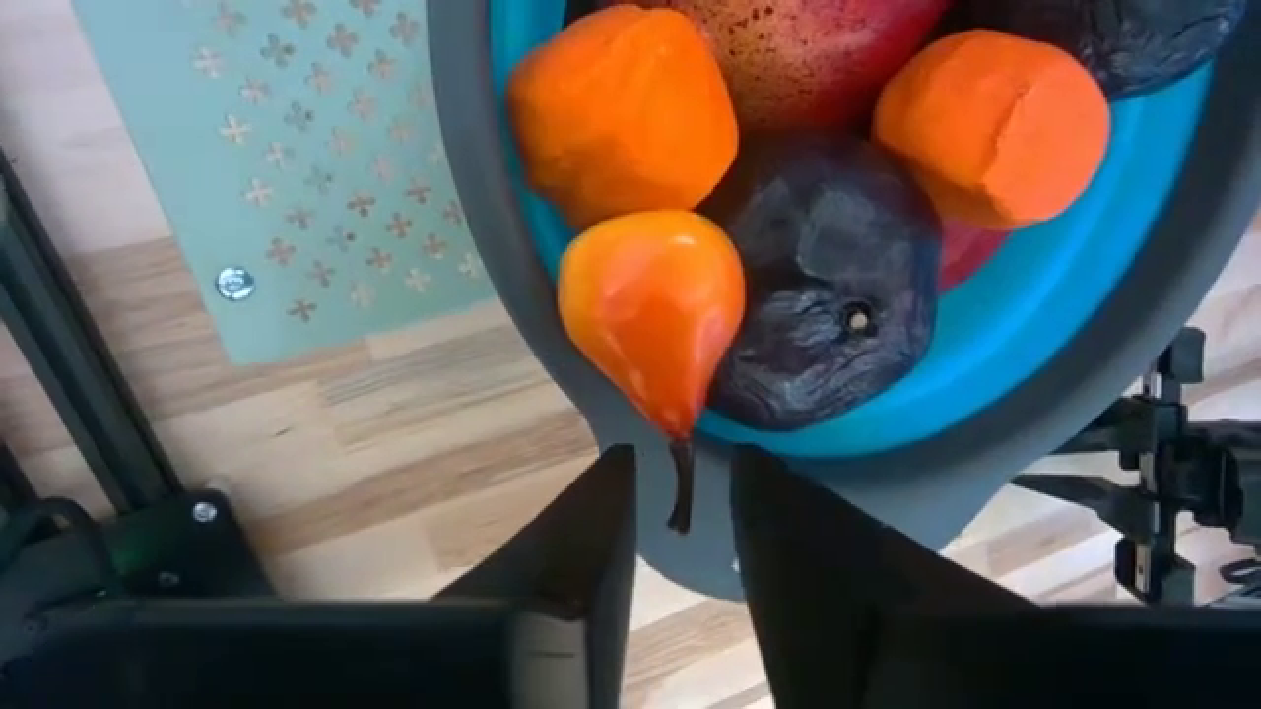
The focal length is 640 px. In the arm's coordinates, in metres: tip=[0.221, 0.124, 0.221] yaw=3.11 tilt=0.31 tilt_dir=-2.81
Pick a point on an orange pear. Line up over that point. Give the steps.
Orange pear: pixel (651, 312)
Spot straight below the gripper: (656, 433)
Error right in the image ~ -0.008 m
Error up in the image ~ 0.028 m
Image right, in the arm's axes = (cos(yaw), sin(yaw)) = (cos(3.11), sin(3.11)) = (-1.000, 0.032)
Image up, in the arm's axes = (-sin(yaw), cos(yaw)) = (-0.032, -1.000)
Move = error right * image right + error up * image up = -0.008 * (-1.000, 0.032) + 0.028 * (-0.032, -1.000) = (0.007, -0.028) m
Goal = tip + move = (0.221, 0.124) + (0.007, -0.028) = (0.228, 0.096) m
Length of the move = sqrt(0.007**2 + (-0.028)**2) = 0.029 m
Already lined up (within 0.02 m)? 0.029 >= 0.02, so no
